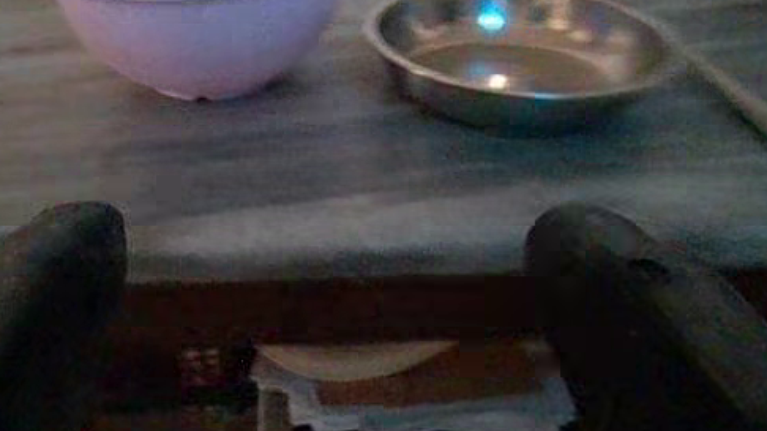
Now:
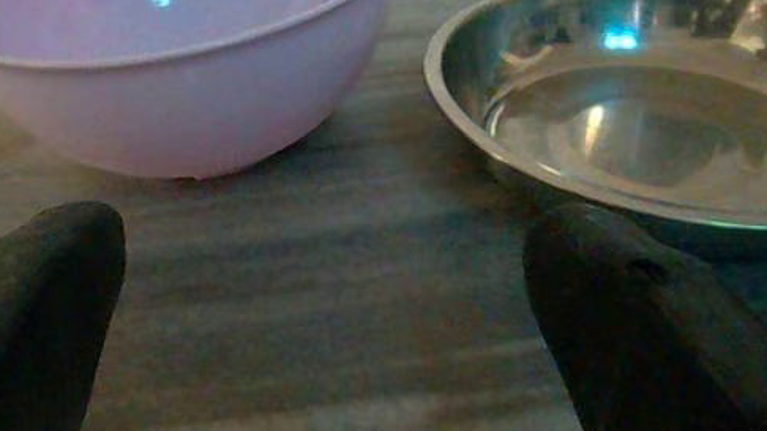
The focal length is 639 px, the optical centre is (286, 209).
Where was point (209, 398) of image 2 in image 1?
[240, 201]
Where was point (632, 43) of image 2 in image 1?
[494, 25]
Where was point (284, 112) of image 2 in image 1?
[277, 48]
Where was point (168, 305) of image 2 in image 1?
[204, 161]
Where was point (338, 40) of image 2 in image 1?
[314, 0]
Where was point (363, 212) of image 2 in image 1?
[326, 115]
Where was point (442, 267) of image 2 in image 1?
[377, 141]
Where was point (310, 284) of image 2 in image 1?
[295, 149]
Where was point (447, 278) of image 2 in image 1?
[380, 146]
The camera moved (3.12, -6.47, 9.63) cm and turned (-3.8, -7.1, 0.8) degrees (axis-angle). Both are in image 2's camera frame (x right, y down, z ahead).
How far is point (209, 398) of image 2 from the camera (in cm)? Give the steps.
Same point in image 1: (240, 201)
Lens distortion: small
Without the rotation = (240, 201) rotated by (3.8, 7.1, -0.8) degrees = (319, 159)
Parallax in y = 159 - 398 = -239 px
Pixels from centre = 159 - 209 = -50 px
Depth = (focal length * move down - pixels from centre * move ahead) / parallax = (639 * (-6.47) - (-50) * 9.63) / (-239) = (-4134.33 - (-481.5)) / (-239) = -3652.83 / (-239) = 15.3 cm
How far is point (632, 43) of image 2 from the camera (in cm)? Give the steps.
Same point in image 1: (494, 25)
Lens distortion: small
Without the rotation = (494, 25) rotated by (3.8, 7.1, -0.8) degrees = (589, -36)
Parallax in y = -36 - 43 = -79 px
Pixels from centre = -36 - 209 = -245 px
Depth = (focal length * move down - pixels from centre * move ahead) / parallax = (639 * (-6.47) - (-245) * 9.63) / (-79) = (-4134.33 - (-2359.35)) / (-79) = -1774.98 / (-79) = 22.5 cm
